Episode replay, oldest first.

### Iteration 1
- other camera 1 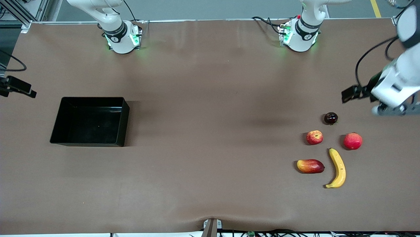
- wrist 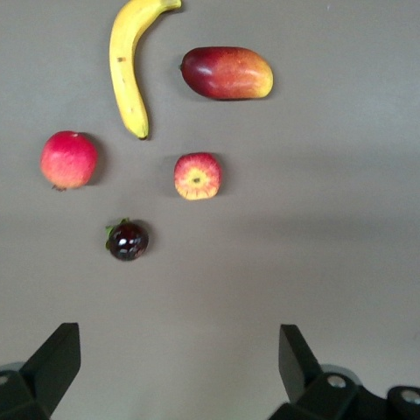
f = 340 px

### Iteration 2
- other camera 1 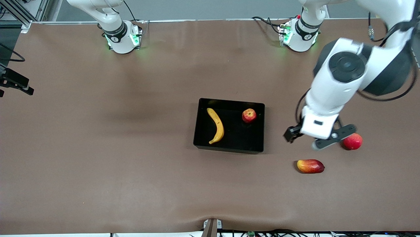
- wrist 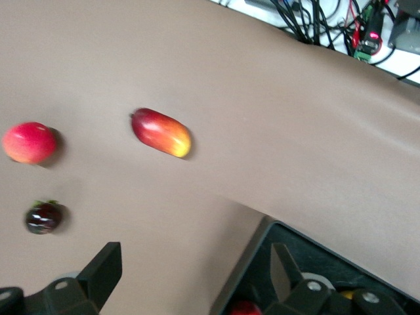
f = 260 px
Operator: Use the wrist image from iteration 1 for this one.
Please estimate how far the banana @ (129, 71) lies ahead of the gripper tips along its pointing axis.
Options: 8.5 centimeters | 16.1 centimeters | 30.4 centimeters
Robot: 30.4 centimeters
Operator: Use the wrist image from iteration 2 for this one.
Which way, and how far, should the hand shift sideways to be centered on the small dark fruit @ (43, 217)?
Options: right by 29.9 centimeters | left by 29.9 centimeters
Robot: left by 29.9 centimeters
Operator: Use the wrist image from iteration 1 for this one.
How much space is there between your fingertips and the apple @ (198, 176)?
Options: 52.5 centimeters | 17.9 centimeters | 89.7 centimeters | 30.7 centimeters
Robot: 30.7 centimeters
